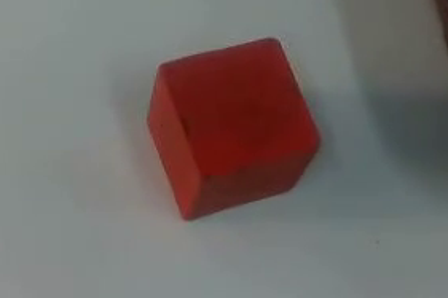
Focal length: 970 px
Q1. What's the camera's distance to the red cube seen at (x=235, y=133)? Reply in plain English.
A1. In this image, the depth of the red cube seen at (x=235, y=133) is roughly 358 mm.

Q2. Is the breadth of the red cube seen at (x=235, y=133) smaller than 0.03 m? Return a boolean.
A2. false

